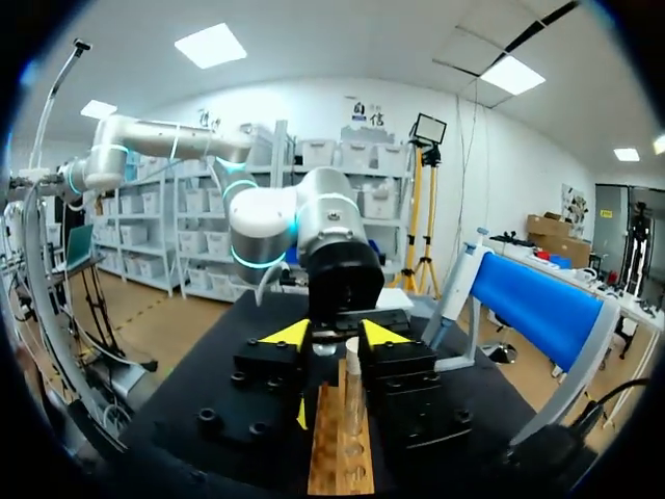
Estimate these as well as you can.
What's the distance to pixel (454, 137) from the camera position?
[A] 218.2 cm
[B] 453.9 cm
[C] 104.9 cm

A

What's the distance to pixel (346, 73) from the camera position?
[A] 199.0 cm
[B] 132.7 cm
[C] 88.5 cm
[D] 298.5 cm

A

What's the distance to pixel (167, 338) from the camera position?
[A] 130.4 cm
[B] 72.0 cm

A

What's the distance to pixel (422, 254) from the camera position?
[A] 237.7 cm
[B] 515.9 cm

A

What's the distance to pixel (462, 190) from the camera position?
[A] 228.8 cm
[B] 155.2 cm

A

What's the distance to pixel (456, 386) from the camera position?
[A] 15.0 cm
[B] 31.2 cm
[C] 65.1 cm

B

